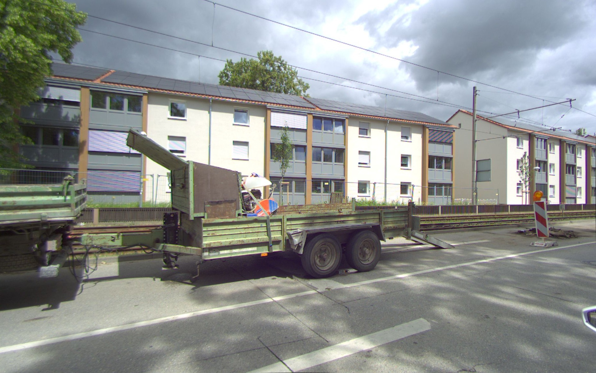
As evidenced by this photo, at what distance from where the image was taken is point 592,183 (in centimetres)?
4296

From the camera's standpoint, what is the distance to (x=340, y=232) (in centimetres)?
583

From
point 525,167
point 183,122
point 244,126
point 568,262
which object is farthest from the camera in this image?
point 525,167

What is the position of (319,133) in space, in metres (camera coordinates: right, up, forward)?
(1.62, 4.54, 26.19)

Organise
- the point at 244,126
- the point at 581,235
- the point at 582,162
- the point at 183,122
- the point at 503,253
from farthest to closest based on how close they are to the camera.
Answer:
the point at 582,162, the point at 244,126, the point at 183,122, the point at 581,235, the point at 503,253

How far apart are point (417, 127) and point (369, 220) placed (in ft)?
88.7

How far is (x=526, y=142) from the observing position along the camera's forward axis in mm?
36035

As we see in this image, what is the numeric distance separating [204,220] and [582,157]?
2191 inches

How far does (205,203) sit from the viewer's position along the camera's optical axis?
459 cm

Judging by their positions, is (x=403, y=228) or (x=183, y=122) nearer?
(x=403, y=228)

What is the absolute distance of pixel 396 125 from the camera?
29.6m

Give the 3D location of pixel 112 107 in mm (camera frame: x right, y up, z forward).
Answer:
(-12771, 5292, 20833)

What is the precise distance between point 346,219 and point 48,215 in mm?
4476

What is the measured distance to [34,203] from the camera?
337 centimetres

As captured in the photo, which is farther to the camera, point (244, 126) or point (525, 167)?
point (525, 167)

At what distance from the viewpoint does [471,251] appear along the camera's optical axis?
749 cm

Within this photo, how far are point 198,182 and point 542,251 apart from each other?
28.0 ft

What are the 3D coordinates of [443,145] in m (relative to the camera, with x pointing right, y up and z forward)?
(14.63, 4.26, 31.15)

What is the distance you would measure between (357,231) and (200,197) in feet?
9.56

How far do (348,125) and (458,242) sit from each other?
20.1 m

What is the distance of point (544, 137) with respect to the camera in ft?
124

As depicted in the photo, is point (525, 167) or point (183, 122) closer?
point (183, 122)

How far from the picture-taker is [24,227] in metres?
3.68
